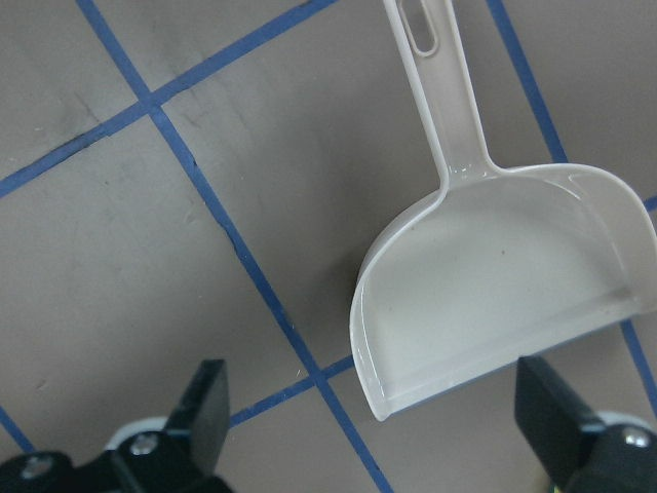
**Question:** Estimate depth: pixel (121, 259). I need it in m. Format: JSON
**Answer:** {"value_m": 0.36}

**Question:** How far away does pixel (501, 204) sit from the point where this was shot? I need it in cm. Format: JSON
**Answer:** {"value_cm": 36}

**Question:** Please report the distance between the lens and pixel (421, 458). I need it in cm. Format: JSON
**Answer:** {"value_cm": 41}

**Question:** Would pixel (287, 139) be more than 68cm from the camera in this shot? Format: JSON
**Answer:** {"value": false}

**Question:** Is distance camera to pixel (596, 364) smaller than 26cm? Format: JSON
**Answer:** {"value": false}

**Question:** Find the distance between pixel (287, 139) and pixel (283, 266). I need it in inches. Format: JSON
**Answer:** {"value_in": 4}

